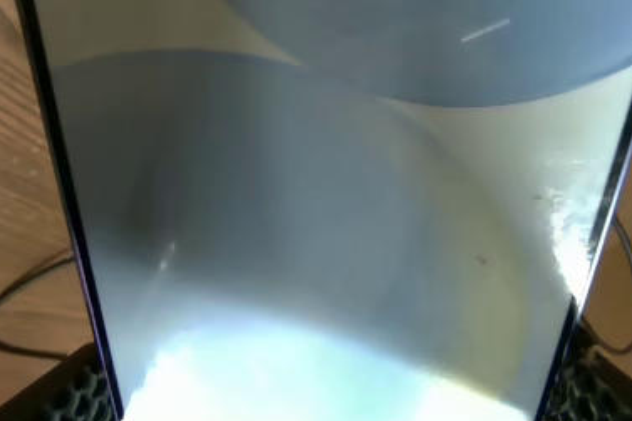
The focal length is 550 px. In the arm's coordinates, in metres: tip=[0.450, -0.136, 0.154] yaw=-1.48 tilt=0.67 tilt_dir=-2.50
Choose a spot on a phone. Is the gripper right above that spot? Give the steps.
Phone: at (344, 72)
Going straight down, the gripper lands at: (303, 373)
Offset right in the picture ≈ 0.013 m
Offset up in the picture ≈ 0.049 m
Picture right, in the arm's axes = (cos(yaw), sin(yaw)) = (cos(-1.48), sin(-1.48)) = (0.091, -0.996)
Picture up, in the arm's axes = (-sin(yaw), cos(yaw)) = (0.996, 0.091)
Move = offset right * picture right + offset up * picture up = 0.013 * (0.091, -0.996) + 0.049 * (0.996, 0.091) = (0.050, -0.008) m
Target = tip + move = (0.450, -0.136) + (0.050, -0.008) = (0.500, -0.144) m
Length of the move = sqrt(0.050^2 + (-0.008)^2) = 0.051 m
Lined up (within 0.02 m)? 0.051 >= 0.02, so no
